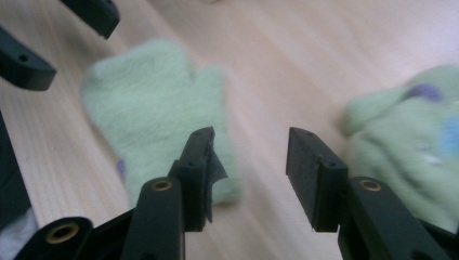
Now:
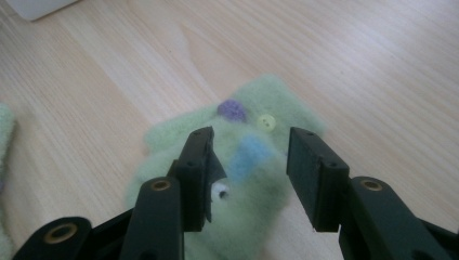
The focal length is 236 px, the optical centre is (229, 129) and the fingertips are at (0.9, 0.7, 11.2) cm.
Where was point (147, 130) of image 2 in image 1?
[331, 104]
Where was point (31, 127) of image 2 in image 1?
[230, 90]
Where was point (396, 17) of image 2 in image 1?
out of view
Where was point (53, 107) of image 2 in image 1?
[244, 76]
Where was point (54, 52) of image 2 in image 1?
[235, 29]
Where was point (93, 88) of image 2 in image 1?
[275, 62]
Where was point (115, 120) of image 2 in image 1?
[300, 93]
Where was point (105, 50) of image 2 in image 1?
[278, 31]
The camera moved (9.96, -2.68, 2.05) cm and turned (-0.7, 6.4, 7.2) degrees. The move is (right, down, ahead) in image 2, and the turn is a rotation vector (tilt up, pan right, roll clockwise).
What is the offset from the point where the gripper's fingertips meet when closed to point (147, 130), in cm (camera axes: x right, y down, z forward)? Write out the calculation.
In image 1: (331, 104)
Lens distortion: small
Without the rotation = (331, 104) rotated by (0.7, -6.4, -7.2) degrees = (297, 92)
Parallax in x = 297 − 147 = 150 px
Pixels from centre = 297 − 229 = 68 px
Depth = (focal length × move right − pixels from centre × move ahead) / parallax = (236 × 9.96 − 68 × 2.05) / 150 = (2350.56 − 139.4) / 150 = 2211.16 / 150 = 14.7 cm
Right of the camera = (x − centre x) × depth / focal length = (147 − 229) × 14.7 / 236 = -5.1 cm
Down from the camera = (y − centre y) × depth / focal length = (130 − 129) × 14.7 / 236 = 0.1 cm
From the fingertips = (right, down, depth) − fingertips = (-5.1, 0.1, 14.7) − (0.9, 0.7, 11.2) = (-6.0, -0.6, 3.5) cm
If I closed now, would that point be between the fingertips? no
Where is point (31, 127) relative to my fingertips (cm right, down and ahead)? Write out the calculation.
In image 1: (230, 90)
Lens distortion: small
Without the rotation = (230, 90) rotated by (0.7, -6.4, -7.2) degrees = (198, 89)
Parallax in x = 198 − 31 = 167 px
Pixels from centre = 198 − 229 = -31 px
Depth = (focal length × move right − pixels from centre × move ahead) / parallax = (236 × 9.96 − (-31) × 2.05) / 167 = (2350.56 − (-63.55)) / 167 = 2414.11 / 167 = 14.5 cm
Right of the camera = (x − centre x) × depth / focal length = (31 − 229) × 14.5 / 236 = -12.2 cm
Down from the camera = (y − centre y) × depth / focal length = (127 − 129) × 14.5 / 236 = -0.1 cm
From the fingertips = (right, down, depth) − fingertips = (-12.2, -0.1, 14.5) − (0.9, 0.7, 11.2) = (-13.1, -0.8, 3.3) cm
If I closed now, would that point be between the fingertips? no
